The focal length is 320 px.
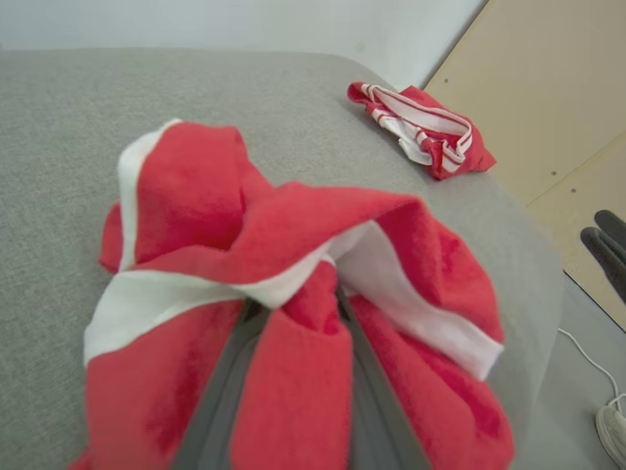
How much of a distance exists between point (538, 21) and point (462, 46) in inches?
8.50

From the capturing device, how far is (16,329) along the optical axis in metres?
0.112

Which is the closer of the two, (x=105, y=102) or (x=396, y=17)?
(x=105, y=102)

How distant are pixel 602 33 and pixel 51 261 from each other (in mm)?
1256

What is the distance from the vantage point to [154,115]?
22.7 cm

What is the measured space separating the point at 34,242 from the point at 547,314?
0.382 metres

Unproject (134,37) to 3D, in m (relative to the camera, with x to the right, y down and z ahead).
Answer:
(-0.261, -0.288, 0.434)

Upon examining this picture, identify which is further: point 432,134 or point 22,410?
point 432,134

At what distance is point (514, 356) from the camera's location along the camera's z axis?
24.4cm

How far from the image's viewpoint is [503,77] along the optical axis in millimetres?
1048

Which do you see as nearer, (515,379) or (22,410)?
(22,410)

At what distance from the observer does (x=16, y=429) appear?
0.318 ft

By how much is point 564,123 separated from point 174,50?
113.7 centimetres

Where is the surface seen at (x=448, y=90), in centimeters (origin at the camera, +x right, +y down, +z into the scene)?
(47.7, -51.2, 115.9)

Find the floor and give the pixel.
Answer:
(574, 365)

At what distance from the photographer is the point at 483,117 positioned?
113.6 centimetres

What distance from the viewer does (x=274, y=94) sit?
13.05 inches

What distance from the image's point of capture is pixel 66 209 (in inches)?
5.85

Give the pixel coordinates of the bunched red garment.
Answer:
(262, 216)
